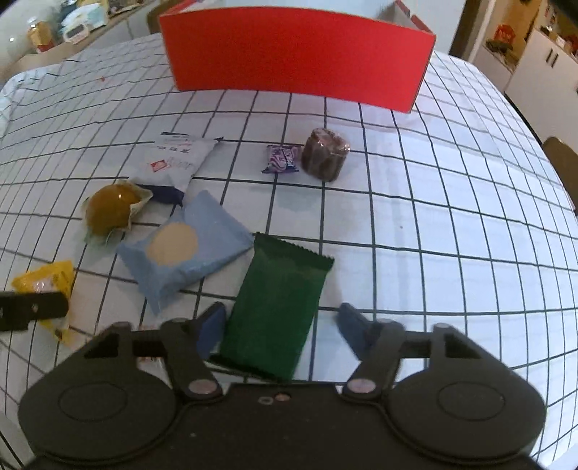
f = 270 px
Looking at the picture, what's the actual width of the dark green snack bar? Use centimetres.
Looks like 4 centimetres.
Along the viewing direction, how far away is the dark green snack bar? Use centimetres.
I'd say 14 centimetres.
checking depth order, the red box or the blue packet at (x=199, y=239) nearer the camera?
It looks like the blue packet is nearer.
